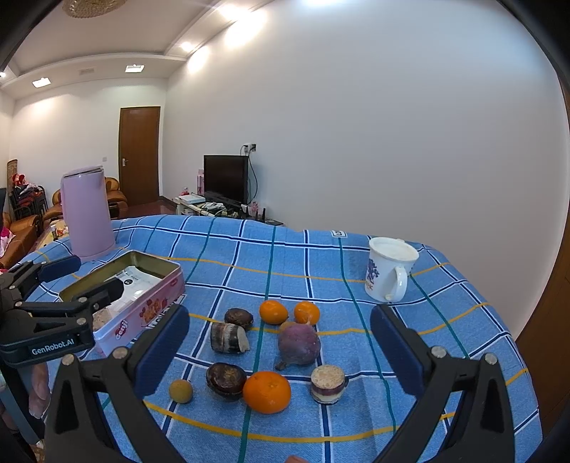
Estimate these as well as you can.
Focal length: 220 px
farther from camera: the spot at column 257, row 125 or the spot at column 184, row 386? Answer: spot at column 257, row 125
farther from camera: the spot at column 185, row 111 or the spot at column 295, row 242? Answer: spot at column 185, row 111
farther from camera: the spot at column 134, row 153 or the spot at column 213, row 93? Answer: spot at column 134, row 153
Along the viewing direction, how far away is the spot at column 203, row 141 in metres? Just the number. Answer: 2.51
